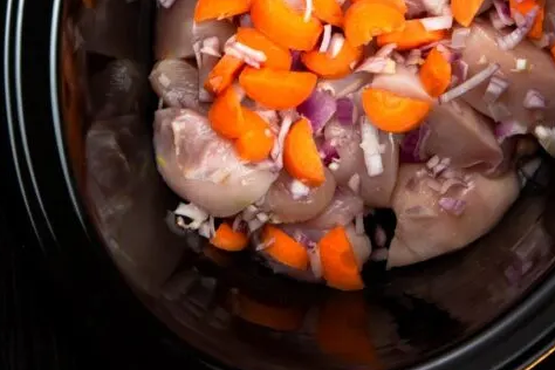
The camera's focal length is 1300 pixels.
How much length does the carrot slice at (278,88) have?
=> 27 mm
Before I do anything, I need to know how wide the carrot slice at (278,88) is.
=> 15 mm
depth from camera for the carrot slice at (278,88)
=> 472 mm
